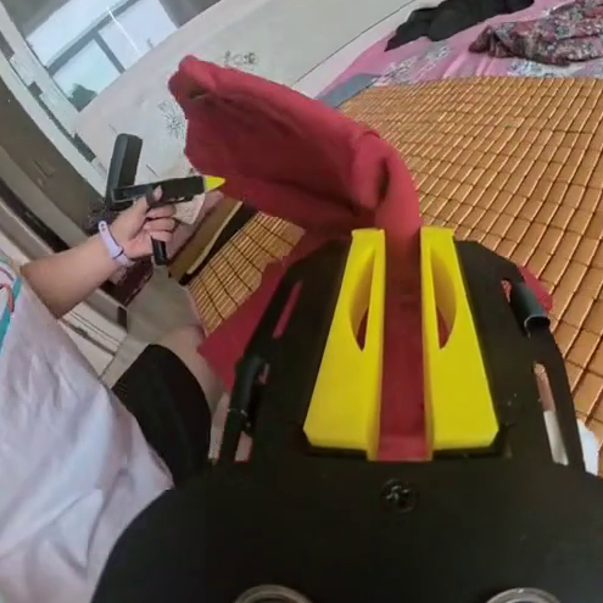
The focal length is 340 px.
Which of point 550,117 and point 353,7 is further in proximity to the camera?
point 353,7

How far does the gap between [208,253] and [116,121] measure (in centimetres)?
66.7

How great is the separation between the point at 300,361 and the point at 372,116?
0.97m

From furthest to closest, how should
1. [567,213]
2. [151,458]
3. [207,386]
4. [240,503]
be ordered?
1. [207,386]
2. [151,458]
3. [567,213]
4. [240,503]

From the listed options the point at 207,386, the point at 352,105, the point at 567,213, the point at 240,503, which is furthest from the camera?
the point at 352,105

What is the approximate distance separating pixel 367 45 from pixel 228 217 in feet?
3.60

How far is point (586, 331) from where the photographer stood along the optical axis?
26.8cm

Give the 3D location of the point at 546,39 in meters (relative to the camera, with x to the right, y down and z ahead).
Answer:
(0.557, -0.616, 0.494)

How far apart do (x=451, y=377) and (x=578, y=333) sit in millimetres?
326

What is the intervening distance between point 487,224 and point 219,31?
1.26m

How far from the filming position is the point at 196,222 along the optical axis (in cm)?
89.5

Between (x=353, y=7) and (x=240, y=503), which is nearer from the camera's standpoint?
(x=240, y=503)

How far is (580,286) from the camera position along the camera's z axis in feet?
0.96

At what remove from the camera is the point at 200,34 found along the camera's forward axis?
3.372 feet

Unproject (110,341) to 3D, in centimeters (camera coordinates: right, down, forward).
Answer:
(-155.9, 37.3, 264.3)

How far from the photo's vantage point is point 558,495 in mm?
41

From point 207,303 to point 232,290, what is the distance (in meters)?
0.09

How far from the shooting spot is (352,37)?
3.970ft

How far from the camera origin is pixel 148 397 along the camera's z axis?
22.78 inches

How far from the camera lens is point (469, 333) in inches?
2.89

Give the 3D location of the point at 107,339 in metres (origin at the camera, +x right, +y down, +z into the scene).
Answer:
(-1.574, 0.355, 2.629)

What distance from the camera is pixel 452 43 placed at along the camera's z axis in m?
0.89
